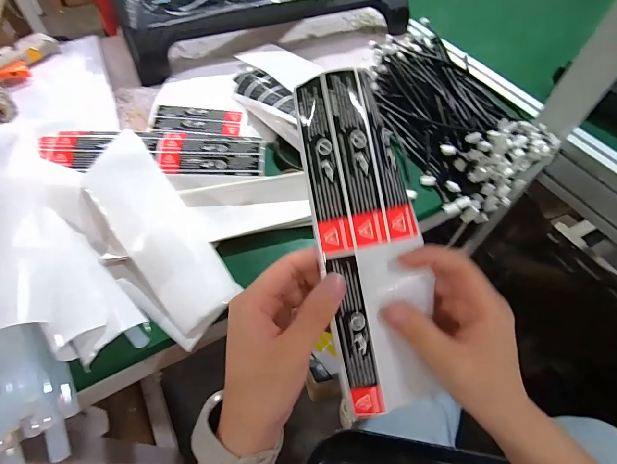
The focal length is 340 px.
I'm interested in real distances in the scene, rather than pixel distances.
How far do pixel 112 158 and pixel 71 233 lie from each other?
91 mm

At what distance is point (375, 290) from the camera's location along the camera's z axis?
0.757 ft

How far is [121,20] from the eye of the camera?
47.6cm

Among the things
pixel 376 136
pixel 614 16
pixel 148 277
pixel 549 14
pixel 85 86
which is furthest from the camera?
pixel 549 14

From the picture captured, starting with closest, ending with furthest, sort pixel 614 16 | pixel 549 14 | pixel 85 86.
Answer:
1. pixel 614 16
2. pixel 85 86
3. pixel 549 14

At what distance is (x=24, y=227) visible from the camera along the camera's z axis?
33.2cm

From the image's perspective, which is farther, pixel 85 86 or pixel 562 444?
pixel 85 86

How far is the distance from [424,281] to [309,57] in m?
0.509

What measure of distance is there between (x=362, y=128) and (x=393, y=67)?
13.14 inches

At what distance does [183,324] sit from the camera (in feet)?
1.007

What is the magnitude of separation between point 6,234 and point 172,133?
0.679ft

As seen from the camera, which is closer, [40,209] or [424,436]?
[40,209]

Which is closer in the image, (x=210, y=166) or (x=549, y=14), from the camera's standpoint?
(x=210, y=166)

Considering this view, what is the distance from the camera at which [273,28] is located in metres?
0.625

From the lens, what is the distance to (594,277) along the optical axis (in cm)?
125.0

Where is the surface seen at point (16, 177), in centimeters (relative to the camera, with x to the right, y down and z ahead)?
(-30.5, -5.6, 35.0)

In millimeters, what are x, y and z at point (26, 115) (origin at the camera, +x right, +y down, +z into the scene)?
(-396, -163, 470)

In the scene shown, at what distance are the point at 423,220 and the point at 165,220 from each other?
30.3cm

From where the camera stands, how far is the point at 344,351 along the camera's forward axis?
23.4 centimetres

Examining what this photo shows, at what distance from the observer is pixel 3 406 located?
25.4 centimetres

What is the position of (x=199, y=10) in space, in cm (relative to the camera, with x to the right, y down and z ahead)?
(-16.0, -32.6, 49.4)

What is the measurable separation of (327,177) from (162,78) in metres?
0.428

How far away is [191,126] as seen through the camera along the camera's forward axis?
0.462 metres
